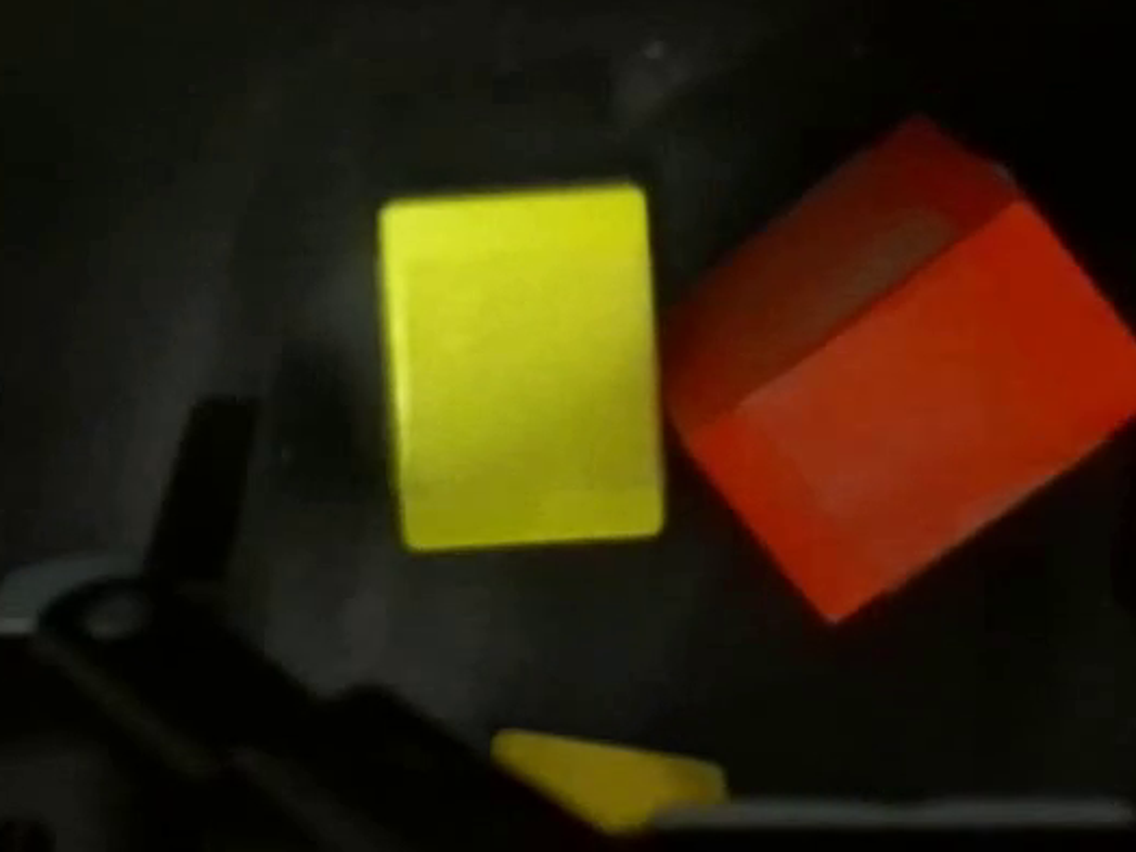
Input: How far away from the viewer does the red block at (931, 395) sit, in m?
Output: 0.151 m
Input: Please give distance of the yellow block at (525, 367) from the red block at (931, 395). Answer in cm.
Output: 4.0 cm
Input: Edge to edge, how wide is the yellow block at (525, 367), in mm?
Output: 28 mm
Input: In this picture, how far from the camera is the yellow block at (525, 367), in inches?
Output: 6.4 in
